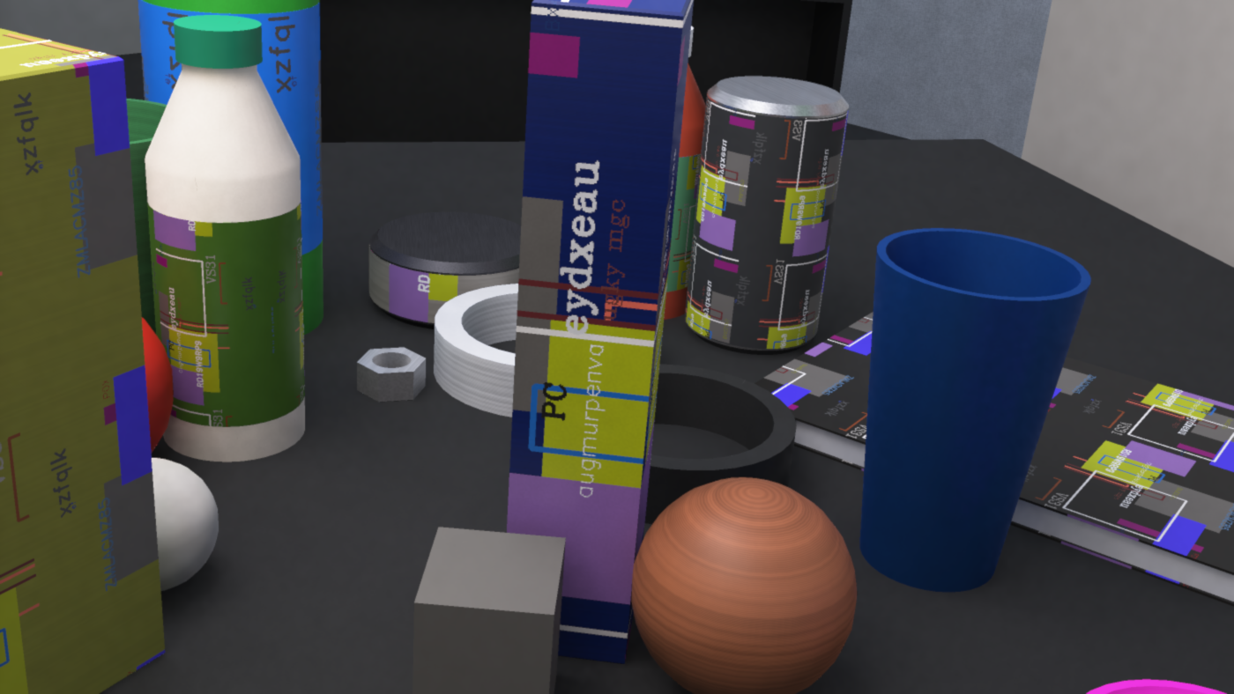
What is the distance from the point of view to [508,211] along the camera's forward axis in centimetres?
83.2

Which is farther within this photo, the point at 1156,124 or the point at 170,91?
the point at 1156,124

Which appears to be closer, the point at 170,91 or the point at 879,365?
the point at 879,365

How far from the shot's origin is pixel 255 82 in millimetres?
489

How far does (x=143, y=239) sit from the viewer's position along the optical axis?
1.730 ft

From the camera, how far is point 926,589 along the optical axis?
47.6 cm

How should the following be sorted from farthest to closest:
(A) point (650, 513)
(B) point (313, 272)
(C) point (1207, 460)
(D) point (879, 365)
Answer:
(B) point (313, 272), (C) point (1207, 460), (A) point (650, 513), (D) point (879, 365)

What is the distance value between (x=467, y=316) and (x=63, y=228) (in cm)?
29.1

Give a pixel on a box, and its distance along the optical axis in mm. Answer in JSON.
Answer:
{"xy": [594, 293], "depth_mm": 377}

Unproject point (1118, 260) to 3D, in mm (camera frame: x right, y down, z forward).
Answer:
(306, -53, 832)

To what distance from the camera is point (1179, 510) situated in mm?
516

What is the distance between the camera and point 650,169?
36.1 centimetres

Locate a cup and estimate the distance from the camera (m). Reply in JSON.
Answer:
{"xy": [958, 396], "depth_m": 0.439}

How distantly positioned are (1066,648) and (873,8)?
3.366 m

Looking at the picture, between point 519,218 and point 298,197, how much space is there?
319mm

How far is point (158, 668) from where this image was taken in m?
0.406

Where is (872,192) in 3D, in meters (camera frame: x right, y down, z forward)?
(0.174, -0.105, 0.929)

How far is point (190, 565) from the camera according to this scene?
0.430 meters

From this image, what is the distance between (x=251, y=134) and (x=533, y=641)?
0.222 meters
